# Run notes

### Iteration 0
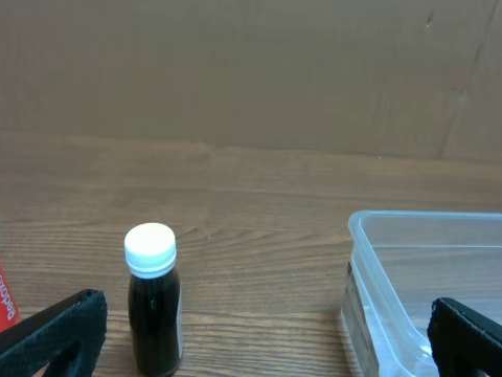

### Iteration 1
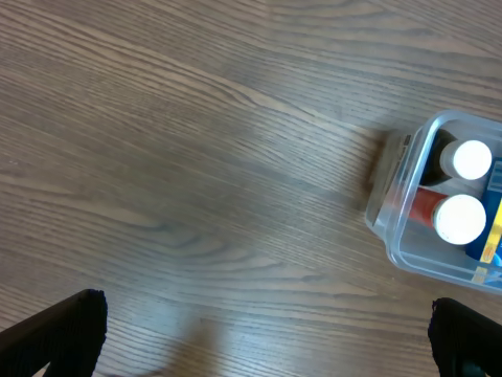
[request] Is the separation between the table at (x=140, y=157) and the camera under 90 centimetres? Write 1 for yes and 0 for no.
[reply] 1
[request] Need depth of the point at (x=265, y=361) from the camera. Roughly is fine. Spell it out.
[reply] Thirty-eight centimetres
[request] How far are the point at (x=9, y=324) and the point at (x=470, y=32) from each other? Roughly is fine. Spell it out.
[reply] Fifty-eight centimetres
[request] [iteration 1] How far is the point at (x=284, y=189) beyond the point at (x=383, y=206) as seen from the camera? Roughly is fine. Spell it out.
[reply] Seven centimetres
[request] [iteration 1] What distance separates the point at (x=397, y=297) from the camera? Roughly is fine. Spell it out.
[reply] Thirty-eight centimetres
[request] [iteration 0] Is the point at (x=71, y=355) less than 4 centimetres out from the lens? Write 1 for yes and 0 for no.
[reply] 0
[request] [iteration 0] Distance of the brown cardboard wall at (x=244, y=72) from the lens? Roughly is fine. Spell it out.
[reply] Fifty-four centimetres
